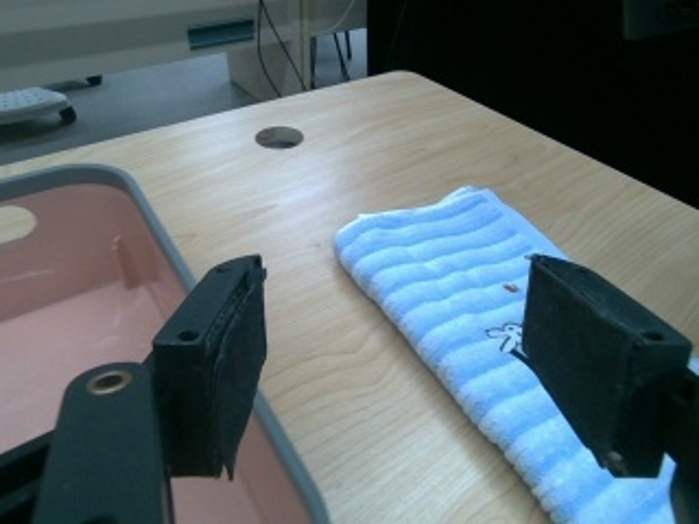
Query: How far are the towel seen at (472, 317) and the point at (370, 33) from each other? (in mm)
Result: ~1384 millimeters
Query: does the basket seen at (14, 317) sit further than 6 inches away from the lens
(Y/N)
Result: Y
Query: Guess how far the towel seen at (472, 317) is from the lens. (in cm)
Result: ~28.3 centimeters
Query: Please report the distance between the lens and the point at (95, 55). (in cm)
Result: ~124.6 centimeters
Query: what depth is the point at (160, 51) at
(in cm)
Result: ~133.3 centimeters
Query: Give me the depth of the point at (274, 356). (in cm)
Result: ~28.5 centimeters
